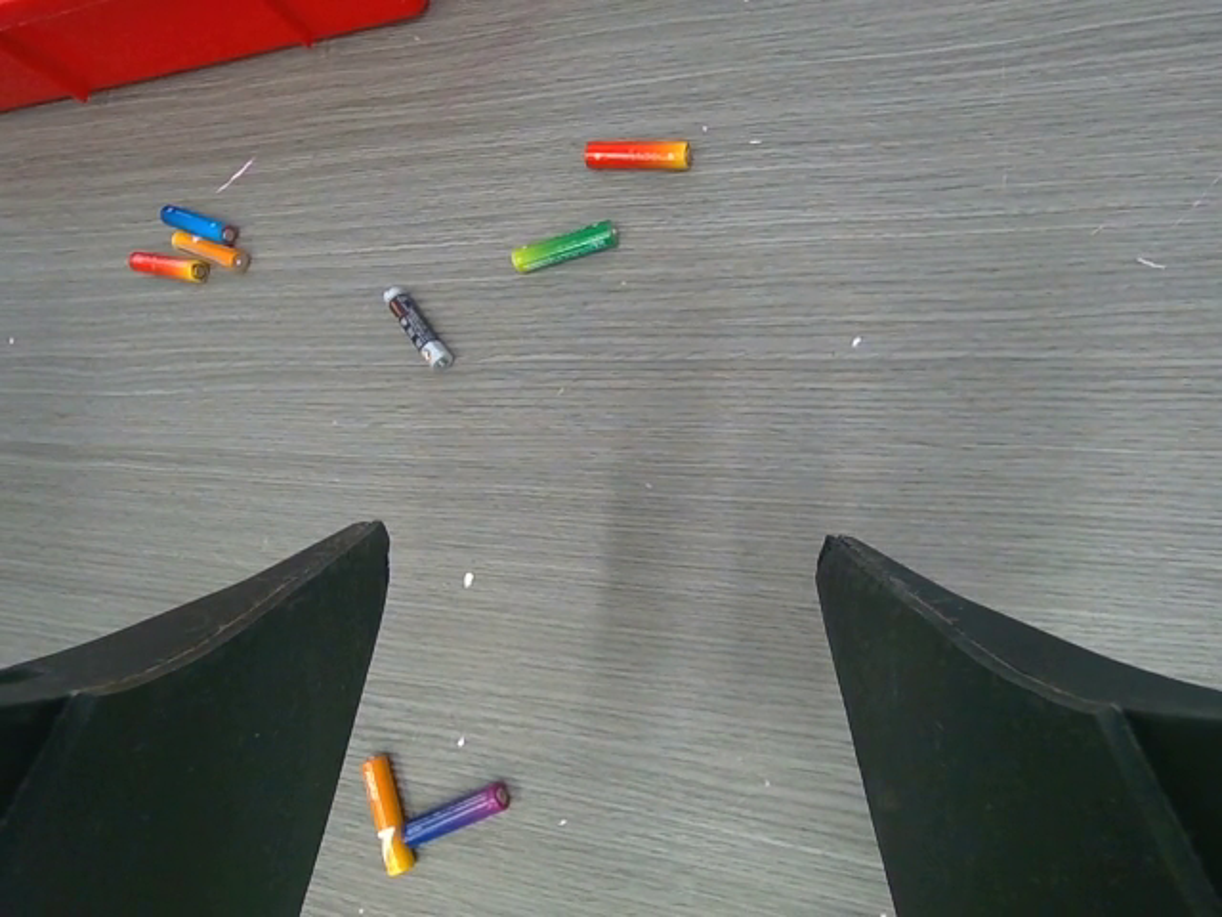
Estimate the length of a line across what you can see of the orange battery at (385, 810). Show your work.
True size ~ 4.3 cm
Edges: (372, 757), (402, 871)
Size in the image = sqrt((402 - 372)**2 + (871 - 757)**2) = 118 px
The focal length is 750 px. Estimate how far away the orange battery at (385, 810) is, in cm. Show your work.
Depth = focal length * true size / size in the image = 750 * 4.3 / 118 = 27.3 cm
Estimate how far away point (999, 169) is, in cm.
26.2
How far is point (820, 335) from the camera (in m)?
0.27
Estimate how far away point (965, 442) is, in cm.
25.1
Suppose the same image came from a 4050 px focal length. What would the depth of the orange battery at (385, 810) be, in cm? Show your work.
Depth = focal length * true size / size in the image = 4050 * 4.3 / 118 = 147.6 cm
